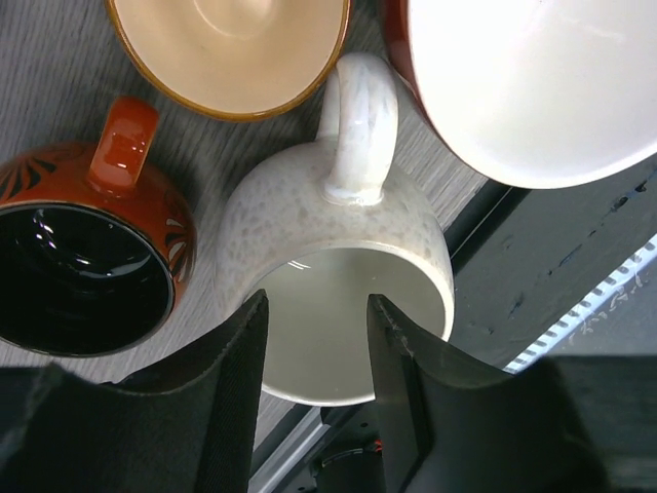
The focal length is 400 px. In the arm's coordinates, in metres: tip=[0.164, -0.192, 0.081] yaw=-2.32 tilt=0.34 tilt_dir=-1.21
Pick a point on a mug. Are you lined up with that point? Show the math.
Mug: at (326, 226)
Spot straight below the gripper: (300, 212)
Error right in the picture: about 0.001 m
Error up in the picture: about 0.036 m, after correcting for the viewing angle (in raw pixels, the point is below the landing spot)
Picture right, in the arm's axes = (cos(yaw), sin(yaw)) = (cos(-2.32), sin(-2.32)) = (-0.681, -0.732)
Picture up, in the arm's axes = (-sin(yaw), cos(yaw)) = (0.732, -0.681)
Move = error right * picture right + error up * picture up = 0.001 * (-0.681, -0.732) + 0.036 * (0.732, -0.681) = (0.026, -0.025) m
Goal = tip + move = (0.164, -0.192) + (0.026, -0.025) = (0.190, -0.217) m
Distance to move = sqrt(0.026^2 + (-0.025)^2) = 0.036 m
Lined up (within 0.02 m)? 0.036 >= 0.02, so no
